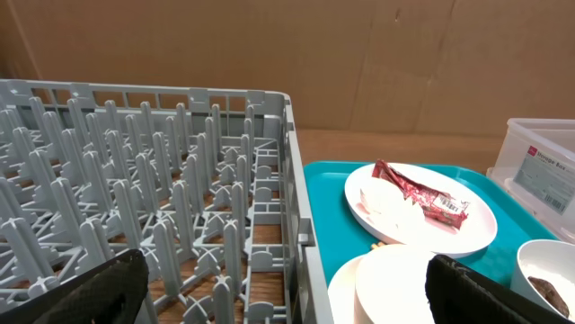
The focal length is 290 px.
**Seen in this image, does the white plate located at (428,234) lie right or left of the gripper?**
Right

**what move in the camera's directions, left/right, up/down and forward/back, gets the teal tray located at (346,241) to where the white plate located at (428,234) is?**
99 mm right, 6 mm up, 9 mm forward

